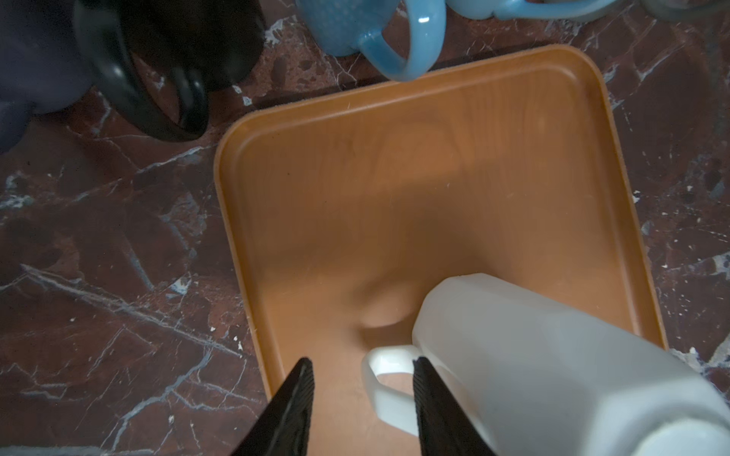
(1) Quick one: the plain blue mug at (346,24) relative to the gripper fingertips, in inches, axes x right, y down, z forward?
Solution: (-0.3, -5.9, 1.6)
